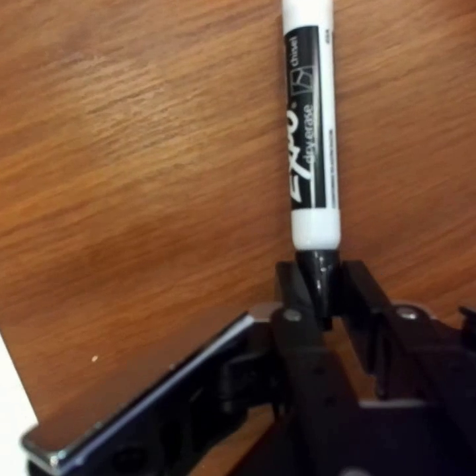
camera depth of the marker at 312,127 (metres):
0.162
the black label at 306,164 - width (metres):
0.011
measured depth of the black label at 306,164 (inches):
6.4
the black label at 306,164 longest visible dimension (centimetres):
6.0
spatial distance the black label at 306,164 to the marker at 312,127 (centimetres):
1.2
